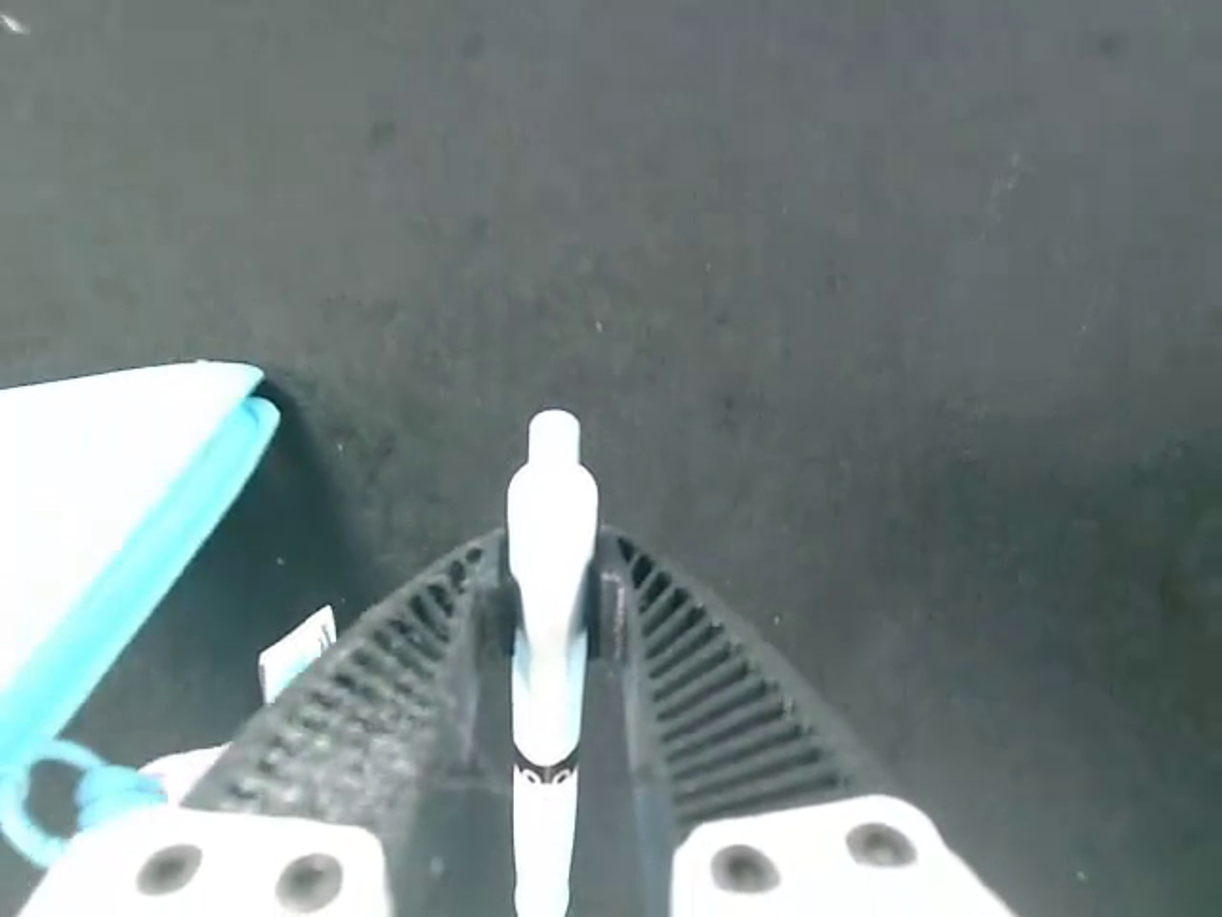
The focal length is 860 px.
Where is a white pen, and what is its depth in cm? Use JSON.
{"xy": [554, 491], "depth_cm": 12.3}
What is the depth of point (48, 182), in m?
0.334
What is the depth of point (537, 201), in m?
0.309
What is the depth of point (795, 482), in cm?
26.8
